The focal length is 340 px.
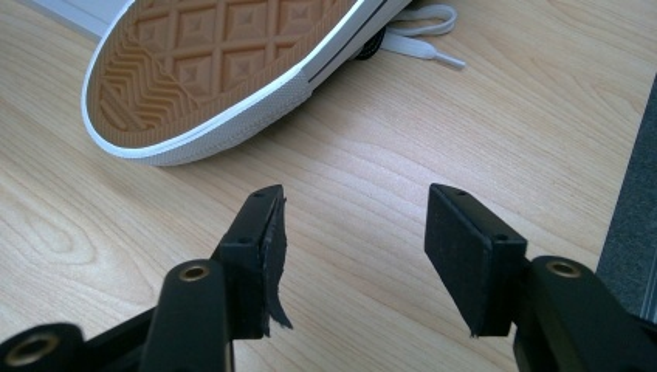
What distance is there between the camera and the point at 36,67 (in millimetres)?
201

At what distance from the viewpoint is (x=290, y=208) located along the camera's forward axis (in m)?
0.177

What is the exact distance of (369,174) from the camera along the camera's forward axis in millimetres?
185

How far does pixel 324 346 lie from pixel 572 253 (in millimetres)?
136

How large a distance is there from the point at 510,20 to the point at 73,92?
28.0 cm

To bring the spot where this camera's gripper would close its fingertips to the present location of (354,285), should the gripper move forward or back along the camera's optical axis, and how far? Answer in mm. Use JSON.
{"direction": "forward", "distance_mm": 52}

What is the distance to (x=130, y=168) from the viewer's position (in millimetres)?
181

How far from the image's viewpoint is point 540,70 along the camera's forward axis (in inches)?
8.38

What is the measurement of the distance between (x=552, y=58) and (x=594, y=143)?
0.062m

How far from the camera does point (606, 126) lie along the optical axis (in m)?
0.200

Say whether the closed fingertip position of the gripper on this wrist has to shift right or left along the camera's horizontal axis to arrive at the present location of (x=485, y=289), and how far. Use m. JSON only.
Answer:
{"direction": "right", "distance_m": 0.026}

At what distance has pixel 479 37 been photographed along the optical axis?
22.0cm

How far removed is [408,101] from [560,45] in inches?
4.51

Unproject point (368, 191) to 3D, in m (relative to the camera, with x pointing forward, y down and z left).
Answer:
(0.181, 0.003, -0.022)

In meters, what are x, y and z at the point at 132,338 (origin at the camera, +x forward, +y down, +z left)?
(0.064, 0.029, 0.037)

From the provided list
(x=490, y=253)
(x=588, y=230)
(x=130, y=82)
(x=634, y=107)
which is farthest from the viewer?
(x=634, y=107)

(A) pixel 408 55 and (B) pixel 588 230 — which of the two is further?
(A) pixel 408 55

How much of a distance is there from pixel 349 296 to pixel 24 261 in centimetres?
16.0

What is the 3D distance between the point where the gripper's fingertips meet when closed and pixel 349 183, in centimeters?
7.1

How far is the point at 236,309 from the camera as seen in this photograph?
0.240ft

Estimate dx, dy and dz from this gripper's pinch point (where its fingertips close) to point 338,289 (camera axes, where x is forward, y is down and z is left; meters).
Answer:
(0.052, 0.044, 0.004)

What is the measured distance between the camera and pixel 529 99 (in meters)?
0.205

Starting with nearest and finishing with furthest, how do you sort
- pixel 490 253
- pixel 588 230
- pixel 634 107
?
pixel 490 253, pixel 588 230, pixel 634 107

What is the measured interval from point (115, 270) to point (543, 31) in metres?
0.293

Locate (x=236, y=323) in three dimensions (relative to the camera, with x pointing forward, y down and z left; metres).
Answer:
(0.074, 0.030, 0.020)

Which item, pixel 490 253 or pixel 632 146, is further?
pixel 632 146

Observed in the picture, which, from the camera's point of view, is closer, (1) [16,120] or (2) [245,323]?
(2) [245,323]
